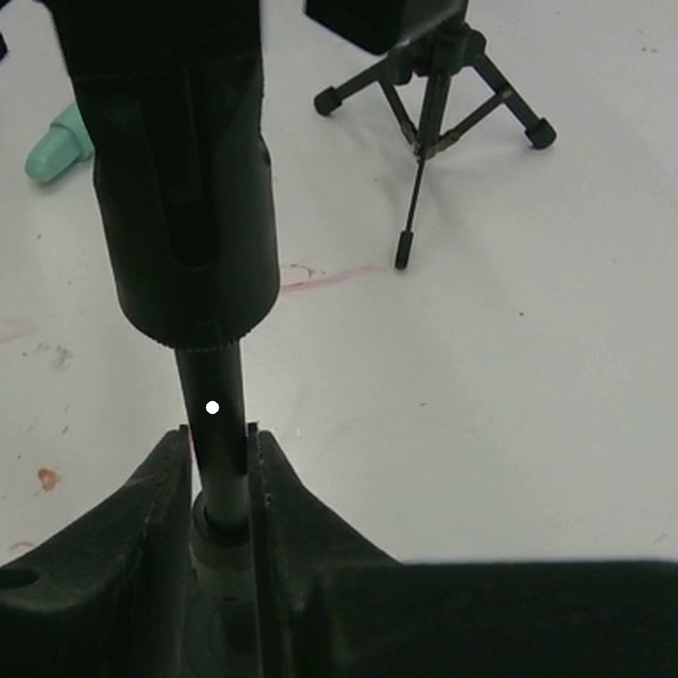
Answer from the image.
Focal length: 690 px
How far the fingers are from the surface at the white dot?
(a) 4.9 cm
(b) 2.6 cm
(b)
